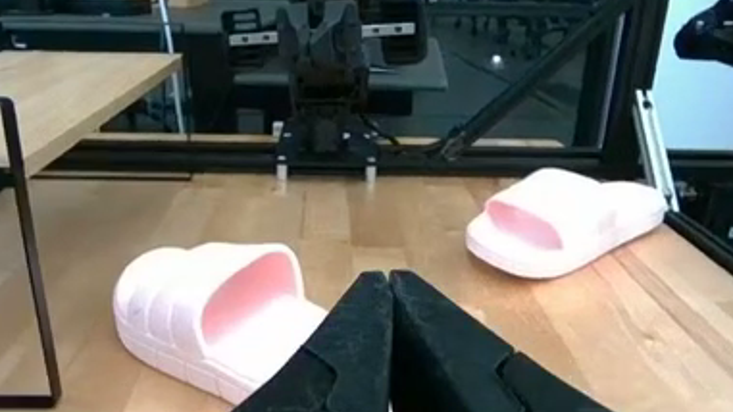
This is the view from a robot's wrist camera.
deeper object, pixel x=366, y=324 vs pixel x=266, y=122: pixel x=266, y=122
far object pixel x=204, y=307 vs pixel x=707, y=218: pixel x=707, y=218
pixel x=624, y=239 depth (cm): 60
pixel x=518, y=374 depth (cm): 7
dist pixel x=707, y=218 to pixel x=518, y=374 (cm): 82
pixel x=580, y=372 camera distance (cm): 41
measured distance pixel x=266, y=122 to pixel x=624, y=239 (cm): 62
